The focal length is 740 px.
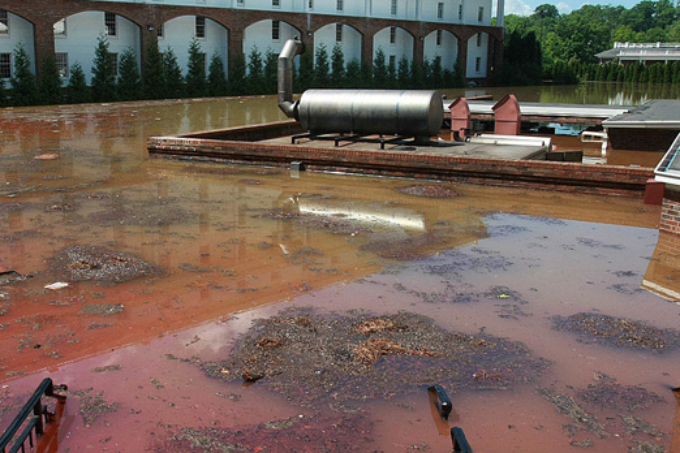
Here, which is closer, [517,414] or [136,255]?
[517,414]

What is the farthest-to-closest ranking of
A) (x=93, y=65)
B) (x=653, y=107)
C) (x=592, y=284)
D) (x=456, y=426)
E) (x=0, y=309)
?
(x=93, y=65), (x=653, y=107), (x=592, y=284), (x=0, y=309), (x=456, y=426)

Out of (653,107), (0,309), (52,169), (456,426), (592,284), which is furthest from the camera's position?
(653,107)

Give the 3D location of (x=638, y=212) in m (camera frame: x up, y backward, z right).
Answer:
(0.21, -12.84, 4.88)

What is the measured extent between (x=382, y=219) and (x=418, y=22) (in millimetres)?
46394

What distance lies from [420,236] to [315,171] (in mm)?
6073

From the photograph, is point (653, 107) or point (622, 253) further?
point (653, 107)

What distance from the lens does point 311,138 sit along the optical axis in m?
18.8

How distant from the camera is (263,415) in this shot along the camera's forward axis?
5.12m

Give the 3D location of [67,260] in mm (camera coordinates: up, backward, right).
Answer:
(-417, -8592, -3303)

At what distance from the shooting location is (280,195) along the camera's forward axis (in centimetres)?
1326

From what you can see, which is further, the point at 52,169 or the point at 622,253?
the point at 52,169

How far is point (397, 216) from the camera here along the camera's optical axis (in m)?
11.8

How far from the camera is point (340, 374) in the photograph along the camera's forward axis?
5857mm

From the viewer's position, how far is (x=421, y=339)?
21.9 feet

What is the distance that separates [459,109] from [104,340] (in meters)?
17.4

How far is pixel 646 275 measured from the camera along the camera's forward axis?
9046 mm

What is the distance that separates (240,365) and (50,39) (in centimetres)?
3353

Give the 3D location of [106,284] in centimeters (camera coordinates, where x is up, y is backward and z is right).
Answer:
(-63, -781, -256)

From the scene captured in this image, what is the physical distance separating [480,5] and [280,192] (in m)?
52.6

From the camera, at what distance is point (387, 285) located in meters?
8.18

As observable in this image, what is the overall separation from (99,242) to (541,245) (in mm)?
5928

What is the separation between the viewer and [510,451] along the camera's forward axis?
4877 mm
